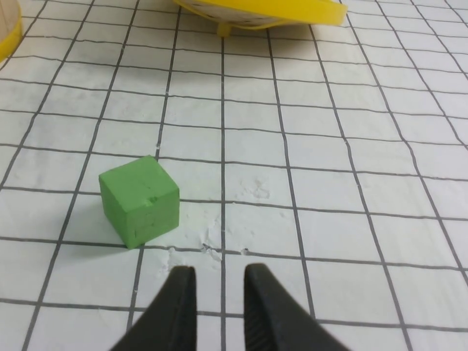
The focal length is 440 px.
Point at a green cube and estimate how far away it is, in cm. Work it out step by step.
Position in the image: (139, 186)
Edges: (123, 164), (158, 235)
Size in the image = √((158 - 123)² + (235 - 164)²) = 79 px
Actual size ≈ 4.7 cm
Depth = focal length · actual size / size in the image = 440 · 4.7 / 79 = 26.2 cm
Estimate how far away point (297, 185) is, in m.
0.306
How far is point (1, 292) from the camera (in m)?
0.235
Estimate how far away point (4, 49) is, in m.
0.394
